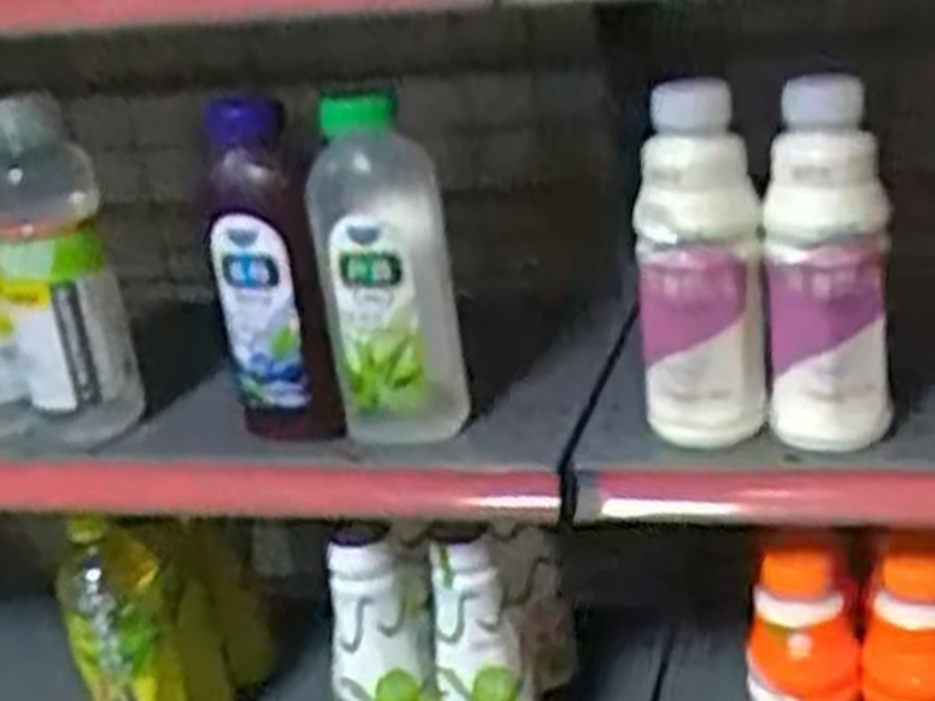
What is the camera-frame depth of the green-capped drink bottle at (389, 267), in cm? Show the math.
Opposite edges: (355, 91), (413, 443)
Real size parallel to the image plane ≈ 21.3 cm
Size in pixels = √((413 − 355)² + (443 − 91)²) = 357 px
Focal length ≈ 1360 px
Depth = focal length × real size / size in pixels = 1360 × 21.3 / 357 = 81.1 cm
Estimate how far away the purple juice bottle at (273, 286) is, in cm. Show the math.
Opposite edges: (233, 93), (292, 440)
Real size parallel to the image plane ≈ 20.8 cm
Size in pixels = √((292 − 233)² + (440 − 93)²) = 352 px
Depth = focal length × real size / size in pixels = 1360 × 20.8 / 352 = 80.4 cm
